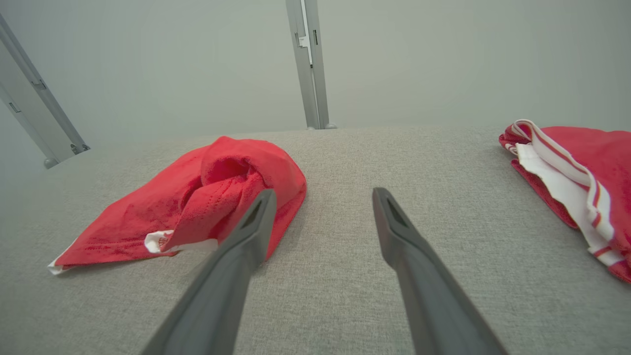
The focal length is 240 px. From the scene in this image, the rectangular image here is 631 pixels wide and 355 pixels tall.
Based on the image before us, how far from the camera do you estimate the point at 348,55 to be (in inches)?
25.86

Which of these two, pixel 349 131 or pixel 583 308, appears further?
pixel 349 131

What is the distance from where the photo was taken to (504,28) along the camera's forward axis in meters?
0.566

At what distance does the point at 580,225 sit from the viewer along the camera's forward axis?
0.187 m

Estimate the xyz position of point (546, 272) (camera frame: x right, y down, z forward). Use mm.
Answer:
(169, 71, 172)

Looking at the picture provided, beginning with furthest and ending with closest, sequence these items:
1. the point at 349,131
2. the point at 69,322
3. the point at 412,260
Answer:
the point at 349,131 → the point at 69,322 → the point at 412,260

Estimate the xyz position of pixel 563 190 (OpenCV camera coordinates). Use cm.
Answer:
(22.4, 1.2, 21.2)

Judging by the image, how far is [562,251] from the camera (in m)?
0.183

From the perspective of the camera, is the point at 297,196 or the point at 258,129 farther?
the point at 258,129

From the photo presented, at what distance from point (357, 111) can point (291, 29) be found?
0.288m

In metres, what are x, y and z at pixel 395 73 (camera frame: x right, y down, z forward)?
(0.219, -0.283, 0.663)

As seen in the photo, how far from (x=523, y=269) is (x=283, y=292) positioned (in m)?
0.181

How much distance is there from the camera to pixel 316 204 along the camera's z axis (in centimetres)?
25.8

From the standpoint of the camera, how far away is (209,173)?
18.0 cm

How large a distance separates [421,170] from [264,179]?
0.635ft

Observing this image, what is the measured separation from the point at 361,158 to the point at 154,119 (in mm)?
854

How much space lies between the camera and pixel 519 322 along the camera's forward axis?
0.494ft

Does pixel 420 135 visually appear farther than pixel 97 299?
Yes

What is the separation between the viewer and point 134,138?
0.929 metres

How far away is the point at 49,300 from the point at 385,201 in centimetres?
31.7

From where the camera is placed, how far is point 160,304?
0.192 metres

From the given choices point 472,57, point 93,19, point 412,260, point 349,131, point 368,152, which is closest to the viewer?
point 412,260

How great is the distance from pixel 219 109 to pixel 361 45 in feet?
1.585
